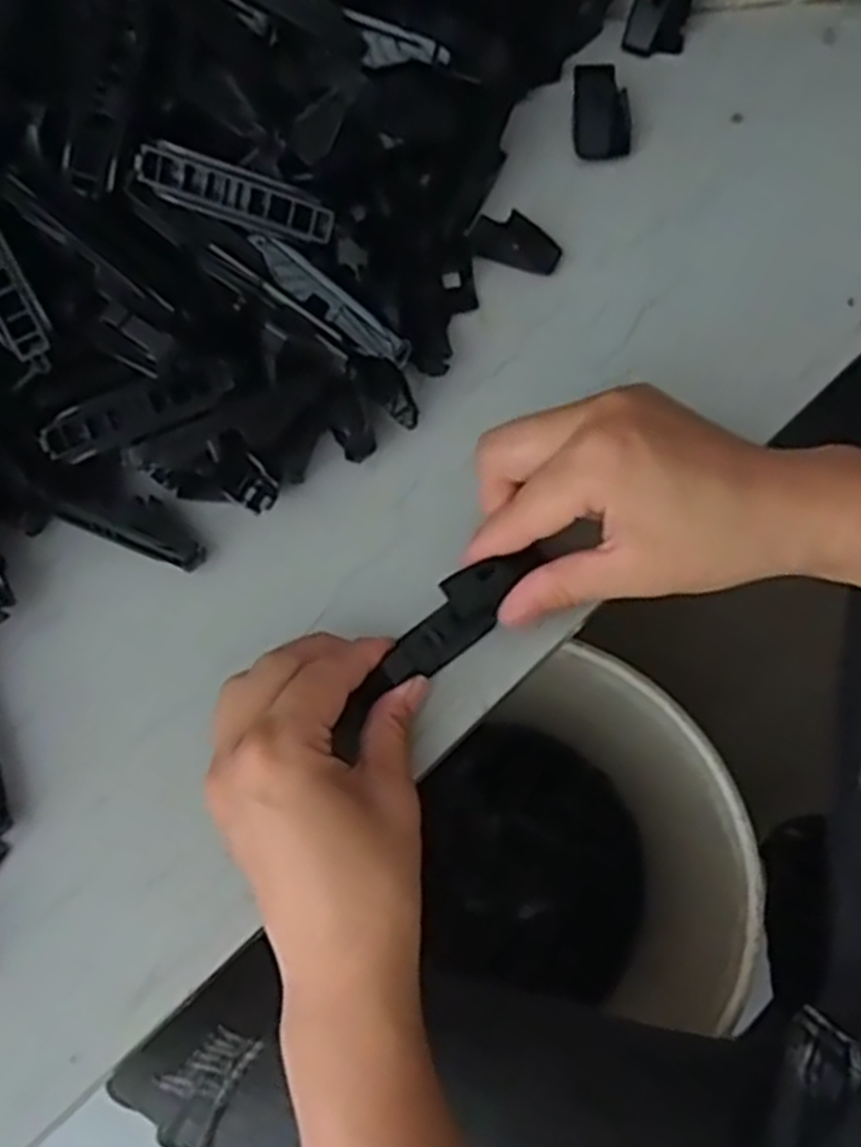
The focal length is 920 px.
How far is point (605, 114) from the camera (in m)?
0.40
